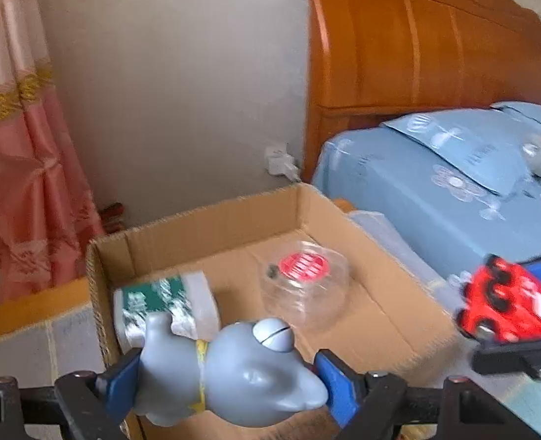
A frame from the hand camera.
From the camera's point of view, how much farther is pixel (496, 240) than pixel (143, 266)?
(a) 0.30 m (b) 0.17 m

a

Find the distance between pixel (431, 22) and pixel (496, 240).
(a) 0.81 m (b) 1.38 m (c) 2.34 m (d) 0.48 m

a

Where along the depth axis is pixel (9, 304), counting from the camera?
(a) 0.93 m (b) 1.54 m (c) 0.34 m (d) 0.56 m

c

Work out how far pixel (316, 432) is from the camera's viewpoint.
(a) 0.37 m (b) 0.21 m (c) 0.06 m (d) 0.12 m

b

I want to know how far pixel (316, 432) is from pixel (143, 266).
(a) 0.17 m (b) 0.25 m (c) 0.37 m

b

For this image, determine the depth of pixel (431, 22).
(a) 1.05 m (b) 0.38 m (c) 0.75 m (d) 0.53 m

a

